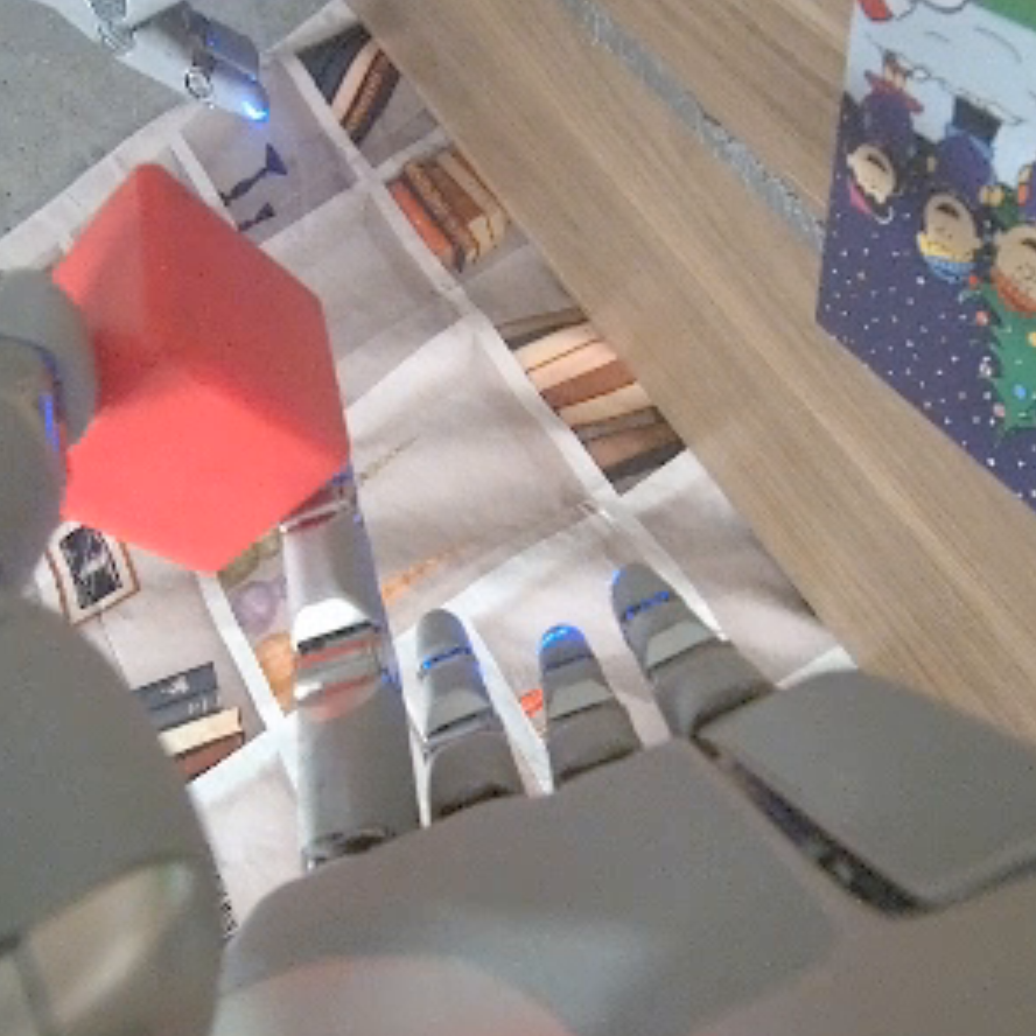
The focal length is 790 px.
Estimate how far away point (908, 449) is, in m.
0.357
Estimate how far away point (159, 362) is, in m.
0.123
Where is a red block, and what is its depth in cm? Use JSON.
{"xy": [211, 446], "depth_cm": 13.7}
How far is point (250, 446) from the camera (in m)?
0.139
